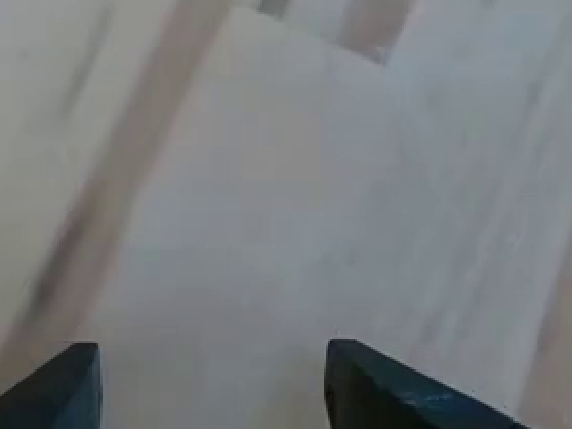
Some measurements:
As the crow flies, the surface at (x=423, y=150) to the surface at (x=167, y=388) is 6.6 cm.
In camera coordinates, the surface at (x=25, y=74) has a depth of 11.8 cm.
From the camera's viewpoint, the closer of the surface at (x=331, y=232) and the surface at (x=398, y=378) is the surface at (x=398, y=378).
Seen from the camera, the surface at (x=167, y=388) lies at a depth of 11.1 cm.
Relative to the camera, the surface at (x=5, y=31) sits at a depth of 11.9 cm.
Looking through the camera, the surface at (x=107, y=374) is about 10.9 cm away.
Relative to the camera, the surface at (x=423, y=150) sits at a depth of 13.5 cm.
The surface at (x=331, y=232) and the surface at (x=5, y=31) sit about 7.2 cm from each other.
